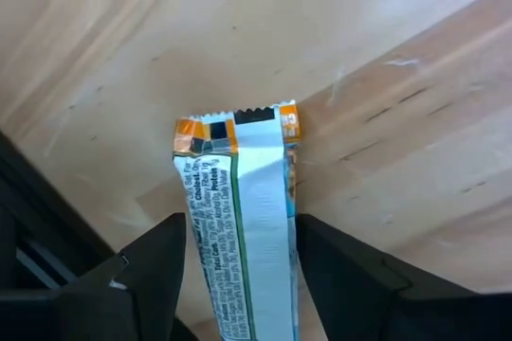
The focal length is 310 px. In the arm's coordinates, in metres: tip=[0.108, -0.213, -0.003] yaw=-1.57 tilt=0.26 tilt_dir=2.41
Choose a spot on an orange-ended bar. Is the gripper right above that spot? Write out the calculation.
Orange-ended bar: at (240, 227)
Where the gripper would land: (242, 226)
Gap right in the image ≈ 0.000 m
Gap up in the image ≈ 0.010 m
Image right, in the arm's axes = (cos(yaw), sin(yaw)) = (cos(-1.57), sin(-1.57)) = (0.001, -1.000)
Image up, in the arm's axes = (-sin(yaw), cos(yaw)) = (1.000, 0.001)
Move = gap right × image right + gap up × image up = 0.000 × (0.001, -1.000) + 0.010 × (1.000, 0.001) = (0.010, 0.000) m
Target = tip + move = (0.108, -0.213) + (0.010, 0.000) = (0.118, -0.213) m
Distance to move = √(0.010² + 0.000²) = 0.010 m
Lined up (within 0.02 m)? 0.010 < 0.02, so yes
